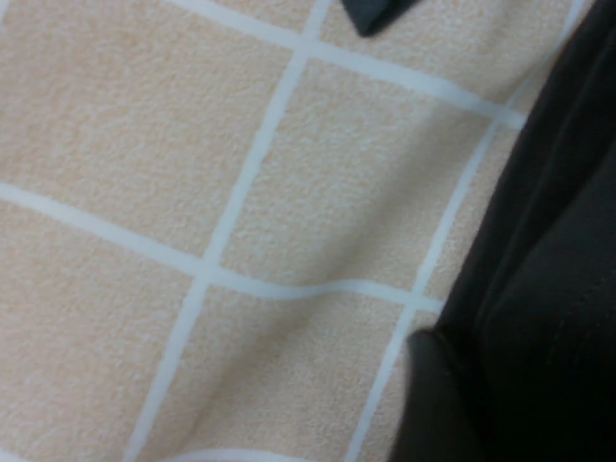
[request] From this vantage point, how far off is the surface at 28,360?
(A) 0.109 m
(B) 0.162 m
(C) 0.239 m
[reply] A
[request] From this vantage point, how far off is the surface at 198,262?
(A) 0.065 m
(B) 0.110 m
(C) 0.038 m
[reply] B
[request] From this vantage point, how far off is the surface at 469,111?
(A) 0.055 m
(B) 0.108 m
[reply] B
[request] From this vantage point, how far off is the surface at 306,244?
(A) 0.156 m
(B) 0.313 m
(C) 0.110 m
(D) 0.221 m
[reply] C
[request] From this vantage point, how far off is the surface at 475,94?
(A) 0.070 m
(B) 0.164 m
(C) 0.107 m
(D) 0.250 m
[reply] C
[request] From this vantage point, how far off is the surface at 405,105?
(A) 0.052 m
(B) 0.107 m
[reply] B
